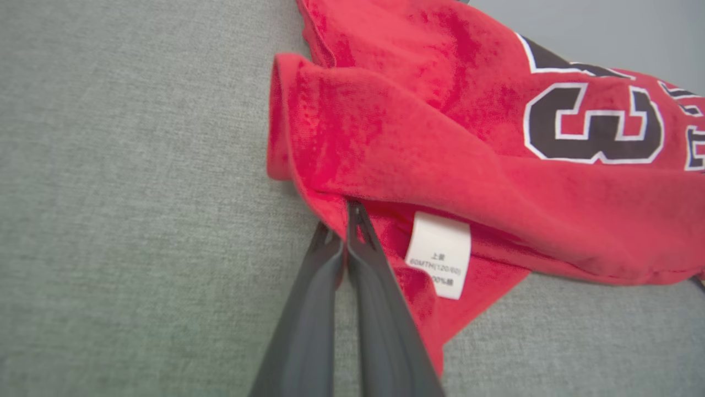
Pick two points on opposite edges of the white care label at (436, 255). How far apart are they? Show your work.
Real size: about 2.5 cm
Endpoints: (408, 249), (468, 262)
Size in pixels = sqrt((468 - 408)^2 + (262 - 249)^2) = 61 px
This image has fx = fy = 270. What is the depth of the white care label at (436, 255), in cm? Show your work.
Distance = focal length * real size / size in pixels = 270 * 2.5 / 61 = 11.1 cm
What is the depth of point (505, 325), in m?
0.117
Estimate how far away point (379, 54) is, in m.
0.150
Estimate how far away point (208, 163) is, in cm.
11.7
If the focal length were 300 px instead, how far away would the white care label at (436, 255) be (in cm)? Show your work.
Distance = focal length * real size / size in pixels = 300 * 2.5 / 61 = 12.3 cm
